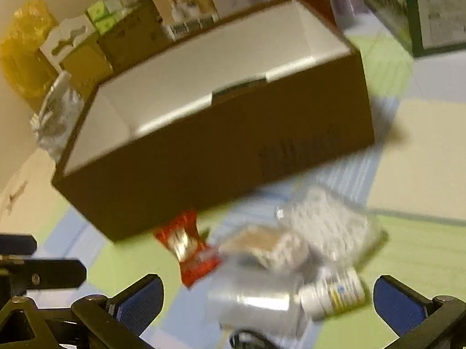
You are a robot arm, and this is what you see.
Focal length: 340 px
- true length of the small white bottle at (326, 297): 4.9cm
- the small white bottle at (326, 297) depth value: 24.5cm
